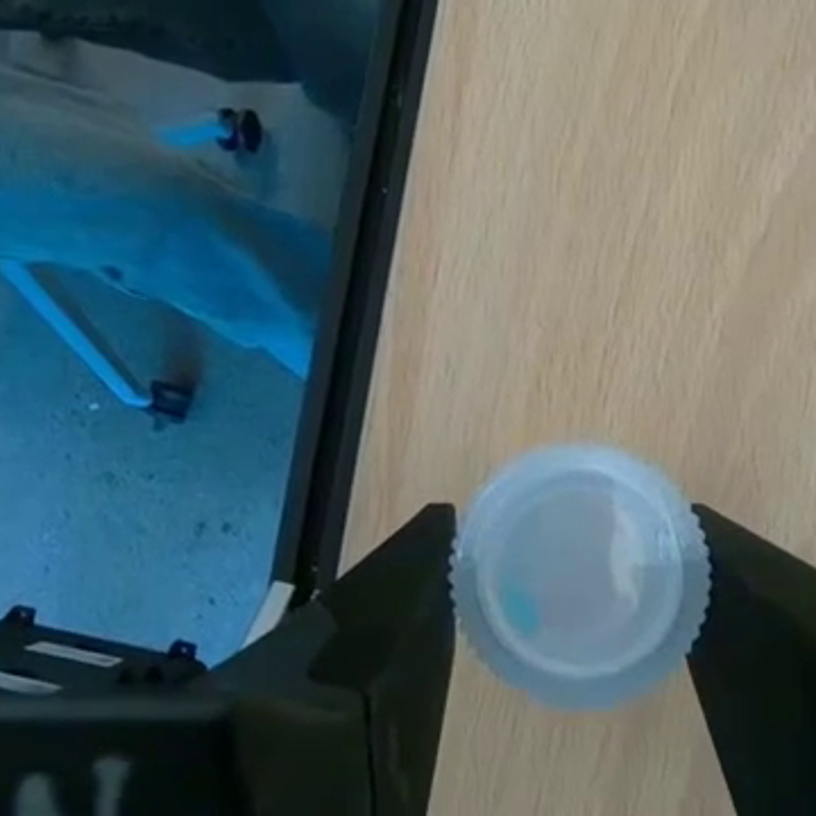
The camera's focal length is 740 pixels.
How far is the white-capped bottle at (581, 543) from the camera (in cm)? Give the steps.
True size ≈ 3.1 cm
Edges: (581, 445), (581, 708)
Size in the image = 708 - 445 = 263 px
Distance = focal length * true size / size in the image = 740 * 3.1 / 263 = 8.7 cm
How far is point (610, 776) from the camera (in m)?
0.147
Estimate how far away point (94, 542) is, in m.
1.071
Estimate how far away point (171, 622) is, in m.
1.051
